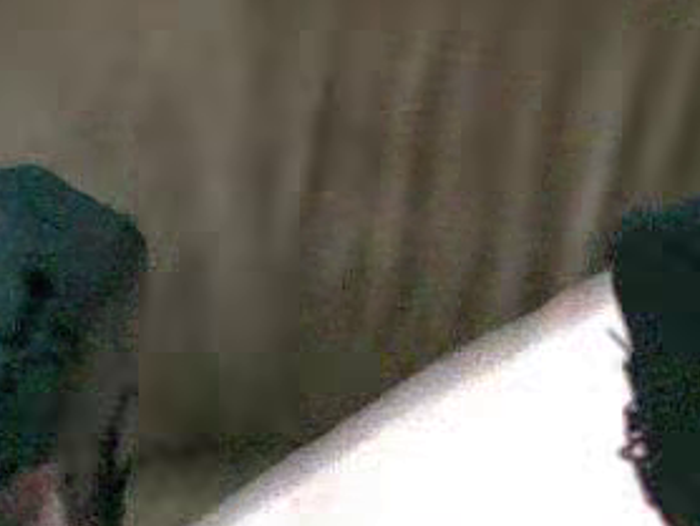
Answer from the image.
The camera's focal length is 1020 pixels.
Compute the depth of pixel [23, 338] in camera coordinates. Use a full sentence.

The depth of pixel [23, 338] is 0.07 m.

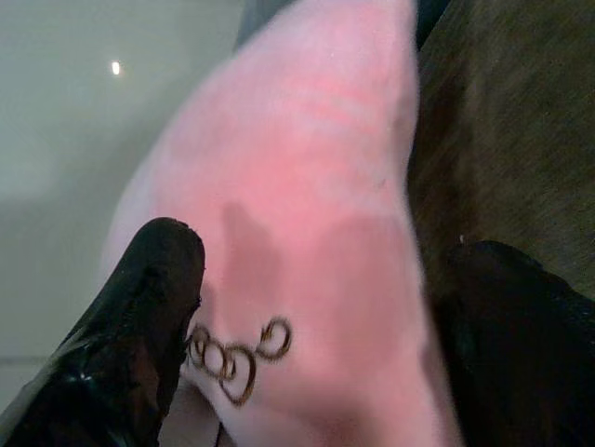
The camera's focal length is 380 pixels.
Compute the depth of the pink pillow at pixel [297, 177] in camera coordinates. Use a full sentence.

The depth of the pink pillow at pixel [297, 177] is 0.13 m.

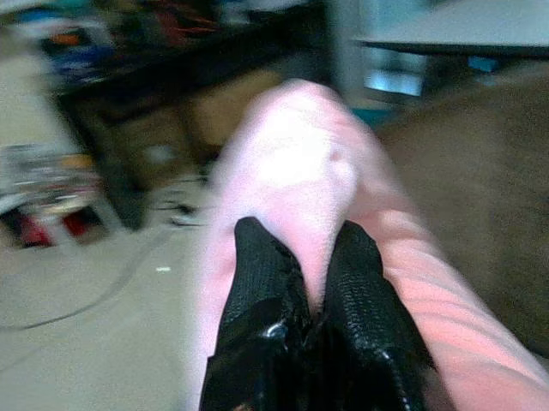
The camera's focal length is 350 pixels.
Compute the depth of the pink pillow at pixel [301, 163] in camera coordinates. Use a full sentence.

The depth of the pink pillow at pixel [301, 163] is 0.10 m.

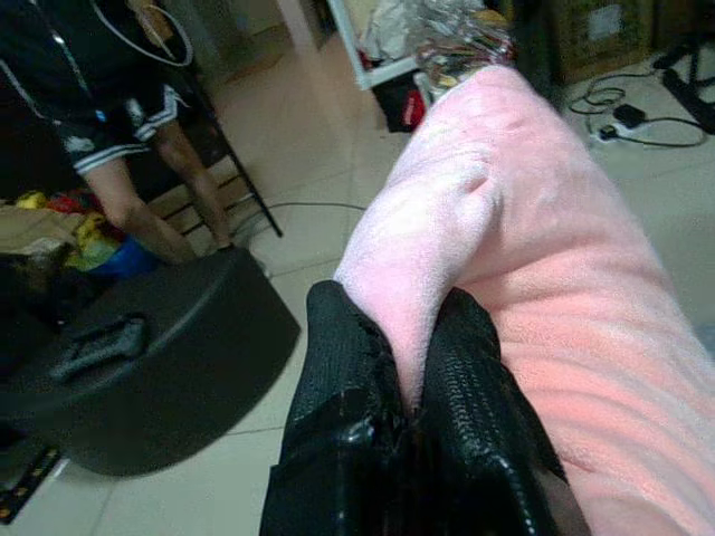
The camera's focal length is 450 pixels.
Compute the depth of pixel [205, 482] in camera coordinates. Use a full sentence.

The depth of pixel [205, 482] is 1.01 m.

